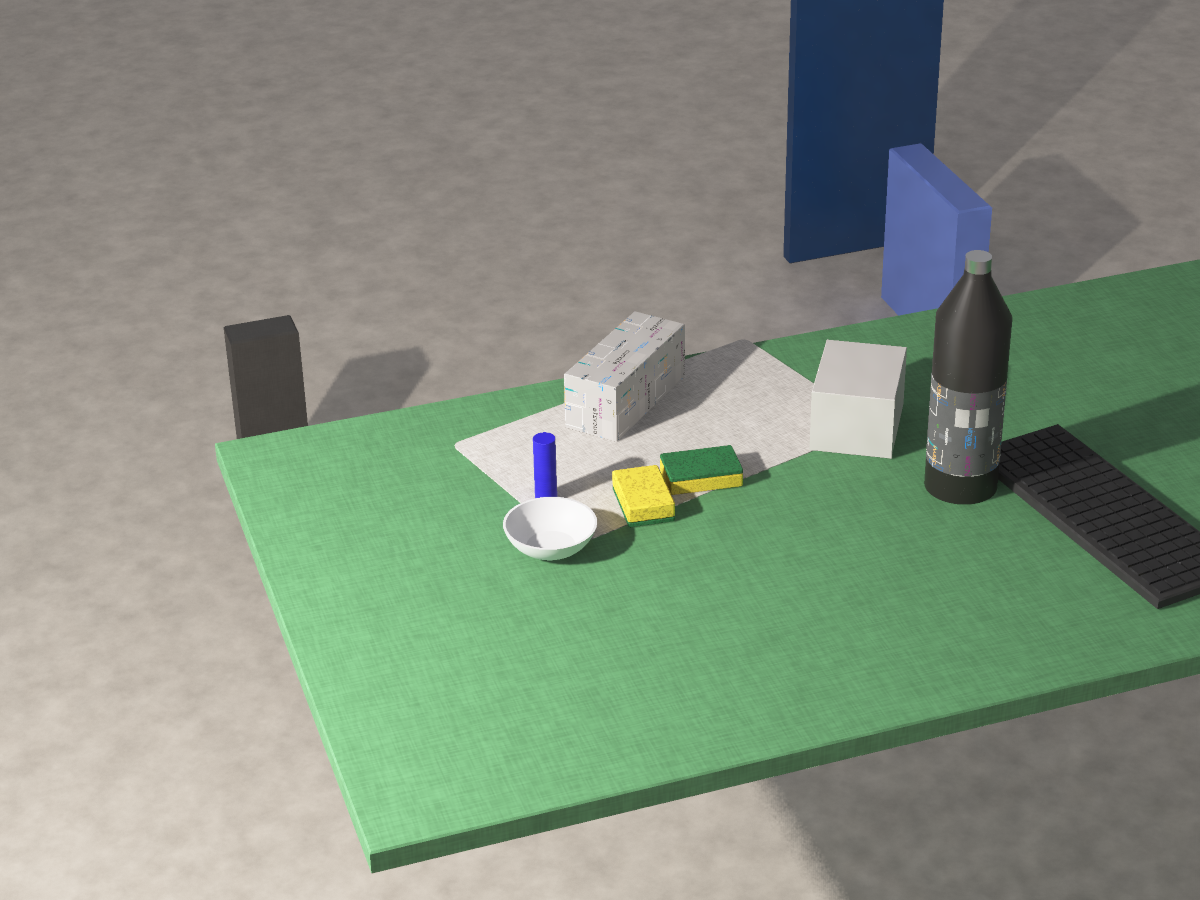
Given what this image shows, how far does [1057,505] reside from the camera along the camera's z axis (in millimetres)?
2718

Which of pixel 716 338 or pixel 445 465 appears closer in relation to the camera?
pixel 445 465

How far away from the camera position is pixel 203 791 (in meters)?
3.69

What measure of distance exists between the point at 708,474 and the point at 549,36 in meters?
3.77

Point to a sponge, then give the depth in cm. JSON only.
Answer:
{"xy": [643, 496], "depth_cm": 272.9}

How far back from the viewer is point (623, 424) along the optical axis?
2.89 meters

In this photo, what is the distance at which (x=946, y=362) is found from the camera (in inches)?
104.94

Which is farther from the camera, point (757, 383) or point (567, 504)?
point (757, 383)

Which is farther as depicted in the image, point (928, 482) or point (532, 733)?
point (928, 482)

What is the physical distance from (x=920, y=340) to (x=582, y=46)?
11.030 ft

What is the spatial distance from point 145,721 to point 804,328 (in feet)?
5.80

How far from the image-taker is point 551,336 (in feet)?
16.16

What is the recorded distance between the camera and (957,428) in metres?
2.70

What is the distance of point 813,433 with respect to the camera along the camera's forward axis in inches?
112.01

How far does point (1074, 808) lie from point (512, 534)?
1349 millimetres

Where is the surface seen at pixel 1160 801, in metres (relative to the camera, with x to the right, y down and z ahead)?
(0.884, 0.554, 3.632)

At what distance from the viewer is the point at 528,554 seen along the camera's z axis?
264.6cm

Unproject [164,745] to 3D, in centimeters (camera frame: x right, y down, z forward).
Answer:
(-71.7, 48.6, 379.1)
